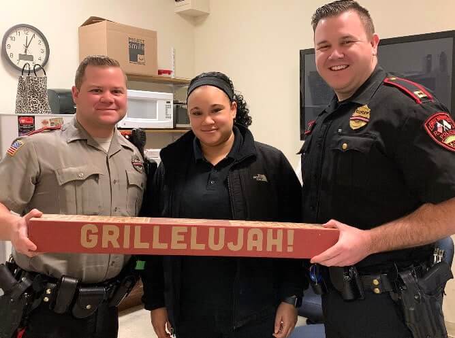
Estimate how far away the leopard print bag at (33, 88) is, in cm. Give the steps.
Opposite edges: (35, 63), (35, 113)
True size ≈ 35.4 cm
Size in the image = 113 - 63 = 50 px
Focal length ≈ 440 px
Depth = focal length * true size / size in the image = 440 * 35.4 / 50 = 311.5 cm
